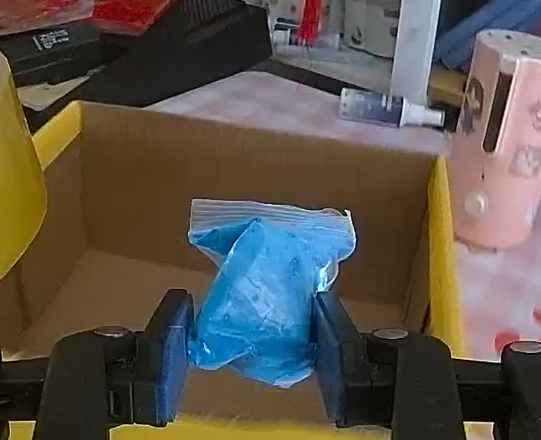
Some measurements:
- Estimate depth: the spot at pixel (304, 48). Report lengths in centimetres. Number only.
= 82.7
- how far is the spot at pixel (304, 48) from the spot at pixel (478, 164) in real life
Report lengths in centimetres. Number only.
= 43.1
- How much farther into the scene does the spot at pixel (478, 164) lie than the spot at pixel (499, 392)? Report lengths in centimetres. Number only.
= 37.0
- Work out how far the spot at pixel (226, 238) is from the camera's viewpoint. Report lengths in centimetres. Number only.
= 14.9
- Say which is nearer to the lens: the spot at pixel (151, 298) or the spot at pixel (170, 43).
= spot at pixel (151, 298)
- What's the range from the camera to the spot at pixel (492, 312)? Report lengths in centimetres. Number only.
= 42.2
